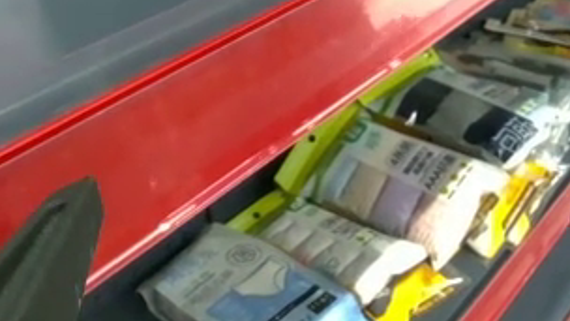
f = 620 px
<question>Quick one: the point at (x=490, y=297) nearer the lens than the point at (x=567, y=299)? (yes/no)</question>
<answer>yes</answer>
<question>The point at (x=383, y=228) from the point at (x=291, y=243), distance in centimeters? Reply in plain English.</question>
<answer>Roughly 10.4 cm.</answer>
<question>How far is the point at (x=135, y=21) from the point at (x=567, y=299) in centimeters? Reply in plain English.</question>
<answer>Roughly 108.9 cm in a straight line.</answer>
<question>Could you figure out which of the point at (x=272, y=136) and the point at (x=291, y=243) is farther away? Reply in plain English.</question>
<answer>The point at (x=291, y=243).</answer>
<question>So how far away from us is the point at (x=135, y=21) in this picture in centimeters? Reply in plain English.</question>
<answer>The point at (x=135, y=21) sits about 18.3 cm away.</answer>
